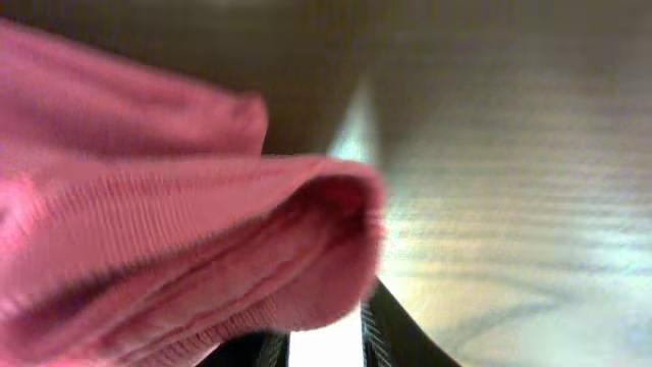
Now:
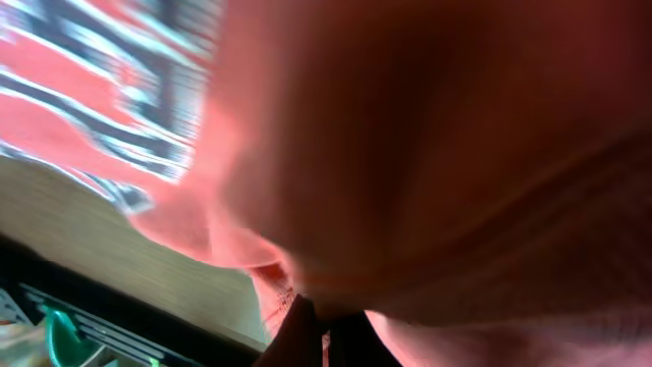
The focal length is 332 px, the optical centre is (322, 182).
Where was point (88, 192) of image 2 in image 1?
out of view
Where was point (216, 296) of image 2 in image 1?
out of view
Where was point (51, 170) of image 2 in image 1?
out of view
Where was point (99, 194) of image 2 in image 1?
out of view
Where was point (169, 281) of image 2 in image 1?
out of view
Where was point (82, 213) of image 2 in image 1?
out of view
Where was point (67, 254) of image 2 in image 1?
out of view
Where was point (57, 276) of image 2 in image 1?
out of view
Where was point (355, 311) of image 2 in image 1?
on the gripper
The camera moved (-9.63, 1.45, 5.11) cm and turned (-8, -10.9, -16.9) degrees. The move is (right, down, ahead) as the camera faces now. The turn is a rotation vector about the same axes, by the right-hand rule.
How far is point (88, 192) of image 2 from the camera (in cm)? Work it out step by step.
In image 1: out of view, so can't triangulate
Depth ~ 17.6 cm
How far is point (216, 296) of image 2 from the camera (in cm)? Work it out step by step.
In image 1: out of view, so can't triangulate
Depth ~ 19.8 cm
